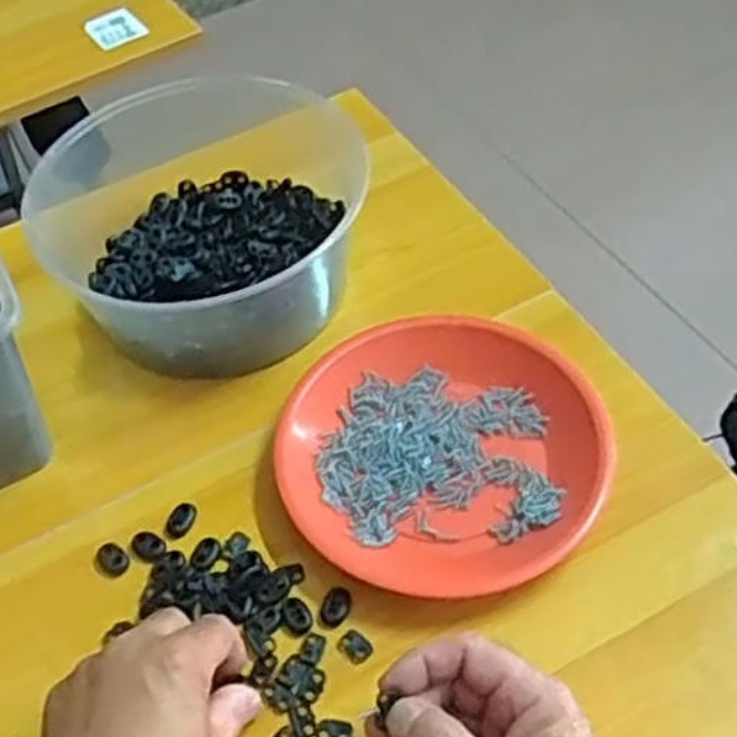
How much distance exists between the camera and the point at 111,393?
0.667 metres

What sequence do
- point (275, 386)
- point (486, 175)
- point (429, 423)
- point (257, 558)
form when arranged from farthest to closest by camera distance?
point (486, 175) > point (275, 386) > point (429, 423) > point (257, 558)

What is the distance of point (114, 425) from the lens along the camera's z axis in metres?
0.665

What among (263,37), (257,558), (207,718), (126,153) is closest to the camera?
(207,718)

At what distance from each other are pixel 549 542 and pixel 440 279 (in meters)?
0.223

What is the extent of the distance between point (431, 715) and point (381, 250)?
14.33 inches

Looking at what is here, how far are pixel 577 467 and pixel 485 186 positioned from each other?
49.39 inches

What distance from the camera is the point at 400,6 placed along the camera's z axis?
1.779 m

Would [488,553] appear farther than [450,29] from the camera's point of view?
No

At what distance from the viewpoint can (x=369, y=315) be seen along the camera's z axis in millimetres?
664

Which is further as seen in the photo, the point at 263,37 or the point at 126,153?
the point at 263,37

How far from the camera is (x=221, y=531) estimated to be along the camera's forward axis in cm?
56.3

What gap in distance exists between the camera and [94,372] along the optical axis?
0.667m

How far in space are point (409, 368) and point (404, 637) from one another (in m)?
0.180

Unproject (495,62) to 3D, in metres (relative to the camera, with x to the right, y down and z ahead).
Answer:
(0.248, -0.600, 1.843)

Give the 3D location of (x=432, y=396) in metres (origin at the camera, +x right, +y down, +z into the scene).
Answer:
(0.041, 0.018, 0.607)

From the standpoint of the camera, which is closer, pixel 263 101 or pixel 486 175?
pixel 263 101

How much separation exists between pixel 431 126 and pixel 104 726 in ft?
5.313

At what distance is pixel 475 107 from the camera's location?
6.030 feet

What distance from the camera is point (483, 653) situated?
0.432 meters

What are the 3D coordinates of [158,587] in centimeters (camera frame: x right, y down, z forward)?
(-12.0, 12.5, 53.7)

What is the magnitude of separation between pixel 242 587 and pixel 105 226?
12.73 inches

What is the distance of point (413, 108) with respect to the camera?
1.868 m
